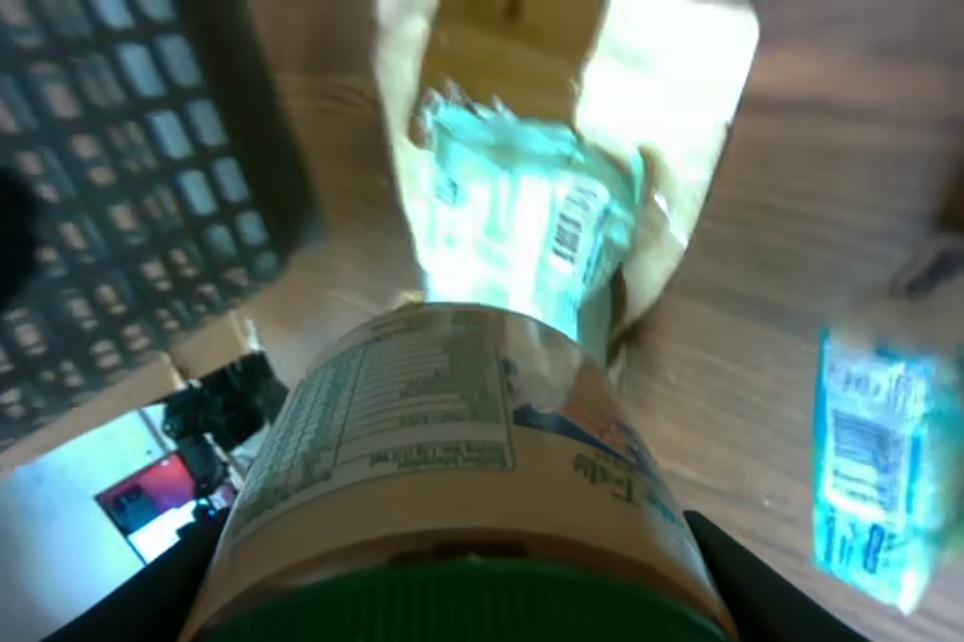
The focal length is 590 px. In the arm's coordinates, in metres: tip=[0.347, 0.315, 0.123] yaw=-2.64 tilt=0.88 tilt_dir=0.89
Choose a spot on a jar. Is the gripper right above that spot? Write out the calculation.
Jar: at (442, 475)
Where the gripper would land: (832, 242)
Gap right in the image ~ 0.004 m
Gap up in the image ~ 0.030 m (measured in the arm's xy plane; from this camera angle, the point appears below the landing spot)
Image right, in the arm's axes = (cos(yaw), sin(yaw)) = (cos(-2.64), sin(-2.64)) = (-0.877, -0.481)
Image up, in the arm's axes = (-sin(yaw), cos(yaw)) = (0.481, -0.877)
Move = gap right * image right + gap up * image up = 0.004 * (-0.877, -0.481) + 0.030 * (0.481, -0.877) = (0.011, -0.028) m
Target = tip + move = (0.347, 0.315) + (0.011, -0.028) = (0.358, 0.287) m
Length of the move = sqrt(0.011**2 + (-0.028)**2) = 0.030 m
Lined up (within 0.02 m)? 0.030 >= 0.02, so no
